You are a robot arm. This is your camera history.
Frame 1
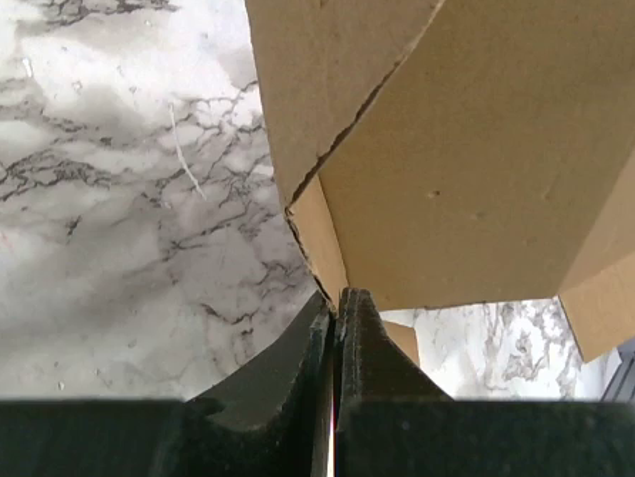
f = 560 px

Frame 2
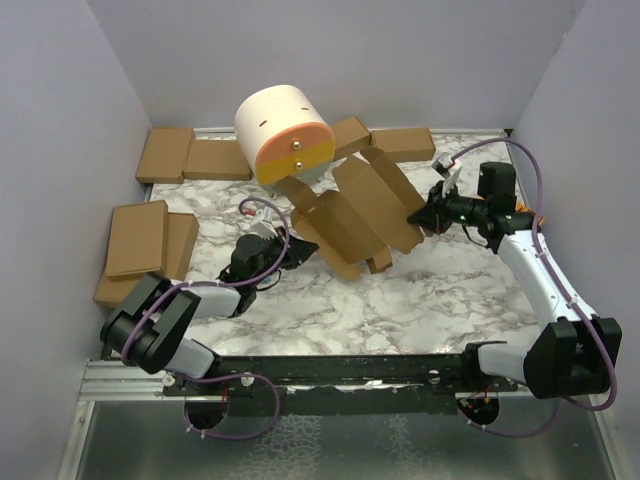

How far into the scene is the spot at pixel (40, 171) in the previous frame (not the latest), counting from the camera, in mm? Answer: Approx. 197mm
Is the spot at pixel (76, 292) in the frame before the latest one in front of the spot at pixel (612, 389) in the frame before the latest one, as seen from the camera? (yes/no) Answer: Yes
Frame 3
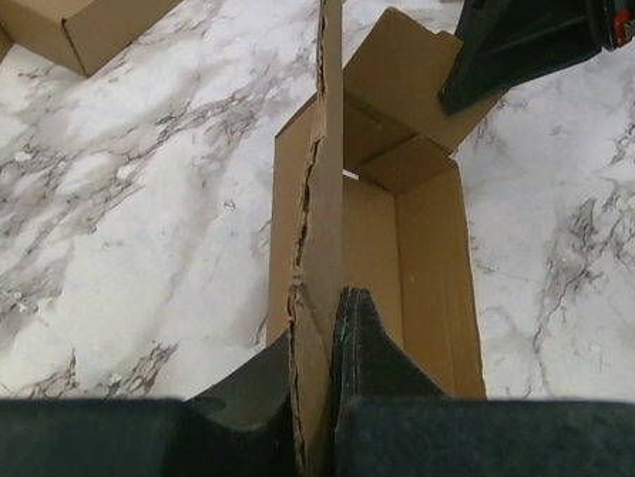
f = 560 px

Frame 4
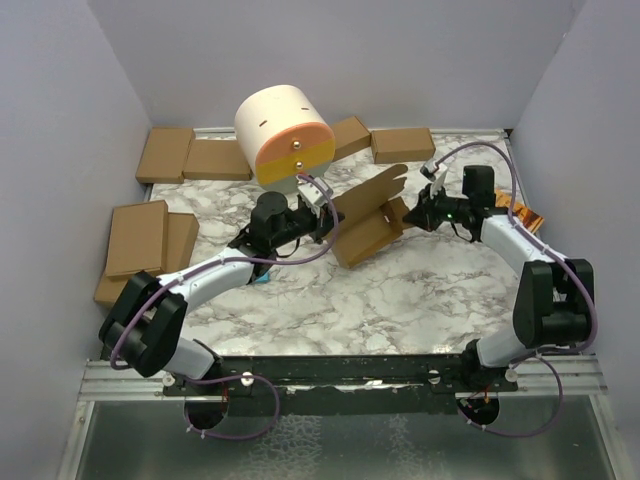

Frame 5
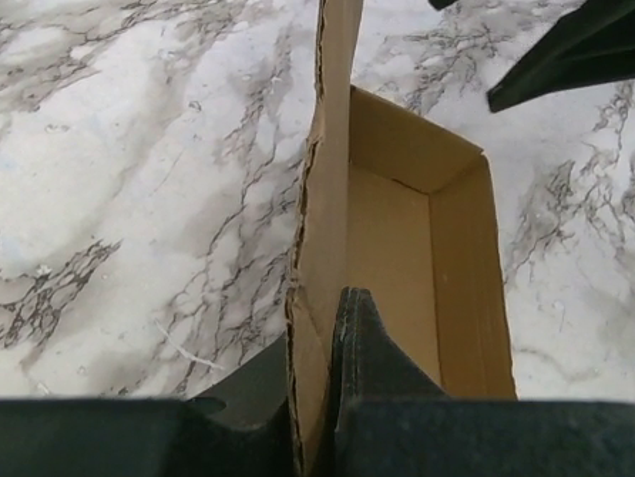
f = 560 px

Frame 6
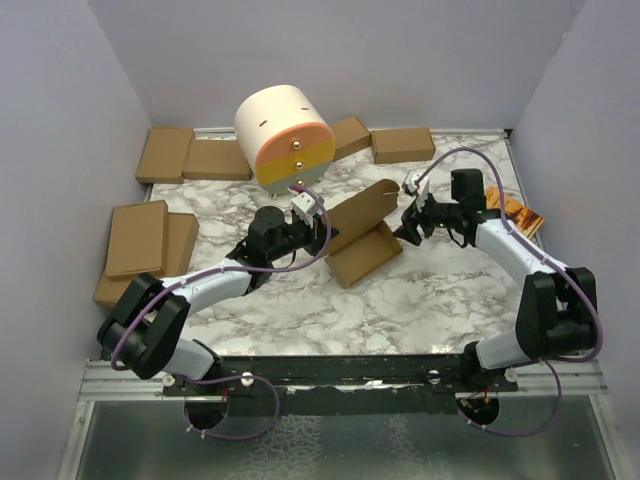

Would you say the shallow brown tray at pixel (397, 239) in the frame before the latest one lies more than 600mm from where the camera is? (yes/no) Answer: No
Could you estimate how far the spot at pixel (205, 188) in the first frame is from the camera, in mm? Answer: Approx. 248mm
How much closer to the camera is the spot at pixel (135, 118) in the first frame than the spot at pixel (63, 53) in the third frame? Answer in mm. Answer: 207mm
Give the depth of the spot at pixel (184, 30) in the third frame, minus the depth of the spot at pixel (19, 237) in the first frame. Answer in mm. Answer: 291mm
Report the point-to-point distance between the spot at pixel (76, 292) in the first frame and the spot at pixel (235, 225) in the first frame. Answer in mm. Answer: Approx. 78mm
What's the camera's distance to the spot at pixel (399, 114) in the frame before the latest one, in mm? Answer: Approx. 292mm
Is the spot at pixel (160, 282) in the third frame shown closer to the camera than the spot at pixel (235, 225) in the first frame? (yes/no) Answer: No
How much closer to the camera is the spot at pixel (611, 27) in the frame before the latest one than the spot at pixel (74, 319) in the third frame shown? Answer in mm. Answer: 133mm
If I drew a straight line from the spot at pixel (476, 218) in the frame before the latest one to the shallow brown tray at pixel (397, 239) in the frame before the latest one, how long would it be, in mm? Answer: Approx. 46mm
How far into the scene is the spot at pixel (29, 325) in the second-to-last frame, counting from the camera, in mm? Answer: Approx. 278mm
